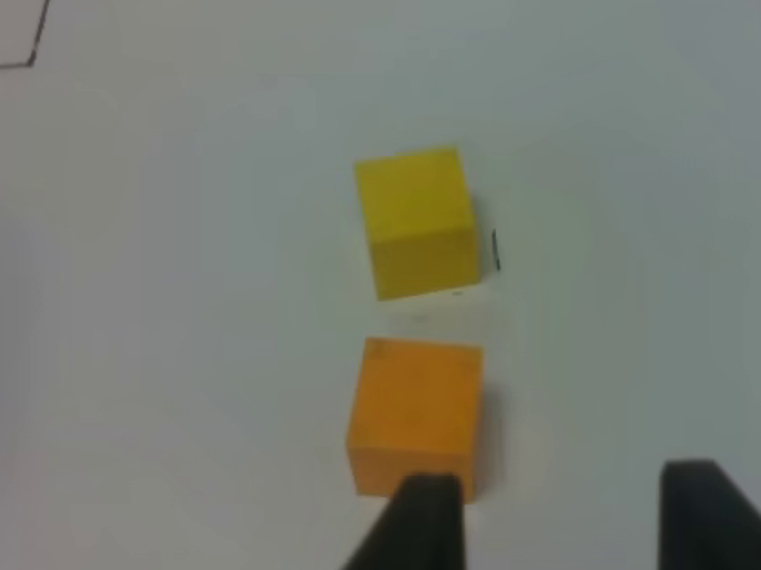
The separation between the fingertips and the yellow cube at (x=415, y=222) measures 29.3 cm.
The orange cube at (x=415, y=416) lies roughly 24.5 cm from the fingertips.
